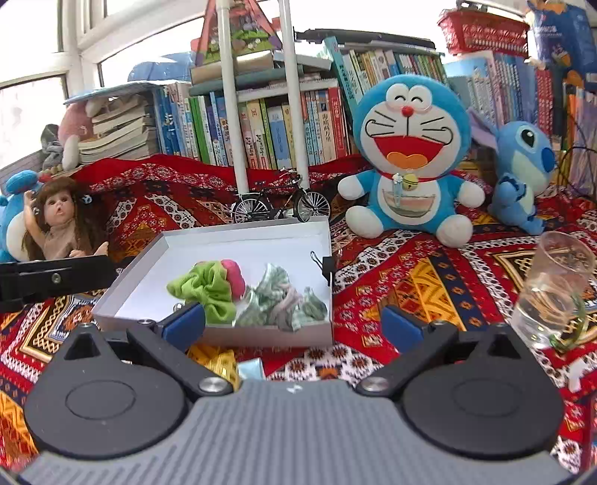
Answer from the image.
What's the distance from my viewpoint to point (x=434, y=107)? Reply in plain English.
287 mm or so.
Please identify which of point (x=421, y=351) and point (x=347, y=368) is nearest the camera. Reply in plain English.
Closer: point (x=421, y=351)
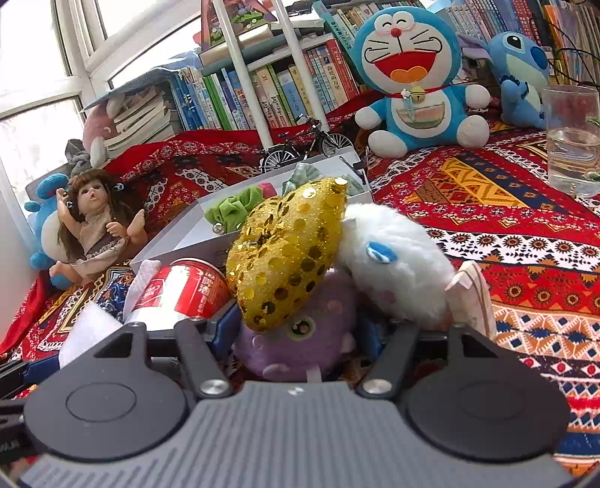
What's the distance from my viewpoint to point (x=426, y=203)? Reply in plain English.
251 mm or so.
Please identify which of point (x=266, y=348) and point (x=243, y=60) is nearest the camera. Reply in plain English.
Closer: point (x=266, y=348)
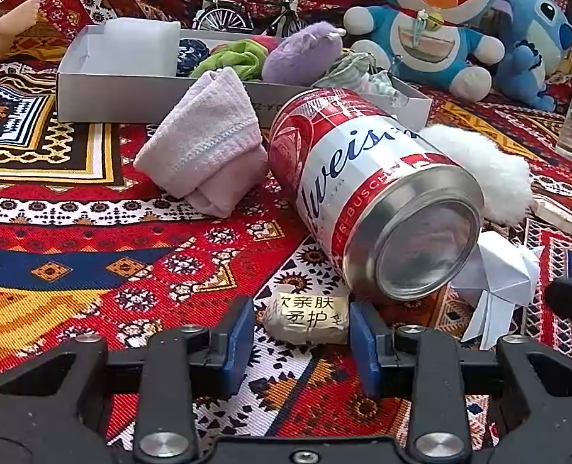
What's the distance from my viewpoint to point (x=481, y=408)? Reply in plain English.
144 mm or so.
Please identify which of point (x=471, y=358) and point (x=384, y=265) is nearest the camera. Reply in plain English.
Closer: point (x=471, y=358)
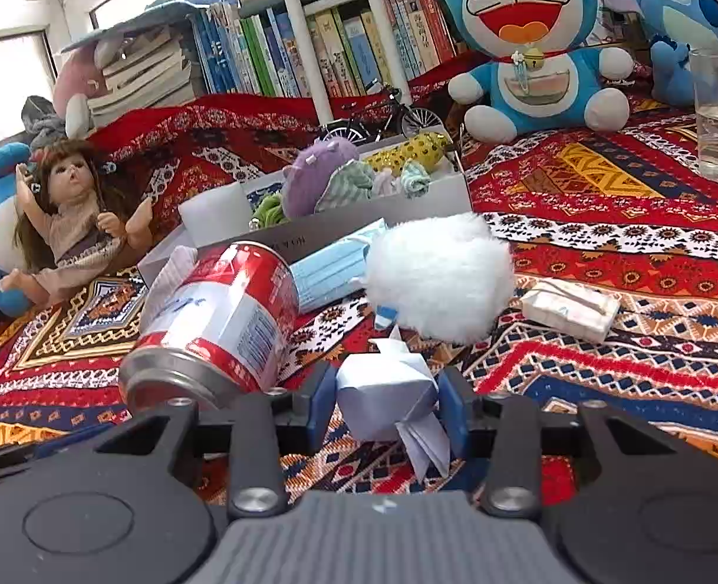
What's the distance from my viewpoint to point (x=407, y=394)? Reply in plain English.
124 mm or so.
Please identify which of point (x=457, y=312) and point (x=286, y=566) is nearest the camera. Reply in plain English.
Closer: point (x=286, y=566)
